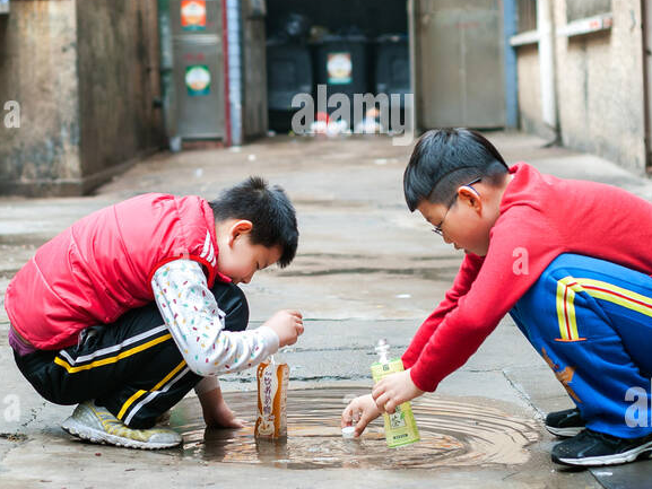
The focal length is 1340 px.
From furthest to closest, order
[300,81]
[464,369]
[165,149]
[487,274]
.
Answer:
1. [300,81]
2. [165,149]
3. [464,369]
4. [487,274]

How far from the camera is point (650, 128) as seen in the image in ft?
36.4

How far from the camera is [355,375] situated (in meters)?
4.39

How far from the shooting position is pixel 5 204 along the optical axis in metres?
11.1

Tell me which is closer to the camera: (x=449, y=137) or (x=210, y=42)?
(x=449, y=137)

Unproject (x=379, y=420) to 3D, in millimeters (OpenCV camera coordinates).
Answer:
(152, 501, 3845)

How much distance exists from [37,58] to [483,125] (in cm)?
783

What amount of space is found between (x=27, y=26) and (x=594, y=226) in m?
9.38

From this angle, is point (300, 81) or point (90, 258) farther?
point (300, 81)

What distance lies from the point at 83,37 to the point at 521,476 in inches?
378

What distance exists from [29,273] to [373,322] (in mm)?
1988

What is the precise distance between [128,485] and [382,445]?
76 centimetres

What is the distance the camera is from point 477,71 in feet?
59.0

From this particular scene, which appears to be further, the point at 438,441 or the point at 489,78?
the point at 489,78

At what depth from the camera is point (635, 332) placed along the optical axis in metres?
3.10

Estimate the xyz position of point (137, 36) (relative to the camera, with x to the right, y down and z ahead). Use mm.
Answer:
(-2197, -2421, 15505)

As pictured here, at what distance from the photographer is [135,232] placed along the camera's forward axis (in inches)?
132

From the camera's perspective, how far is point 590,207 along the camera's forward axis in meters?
3.14

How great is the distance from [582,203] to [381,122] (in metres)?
17.4

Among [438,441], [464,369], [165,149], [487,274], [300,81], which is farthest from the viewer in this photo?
[300,81]

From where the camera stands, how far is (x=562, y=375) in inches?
126

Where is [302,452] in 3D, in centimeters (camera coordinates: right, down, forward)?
(-6, 53, 348)

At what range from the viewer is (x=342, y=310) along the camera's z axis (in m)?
5.60
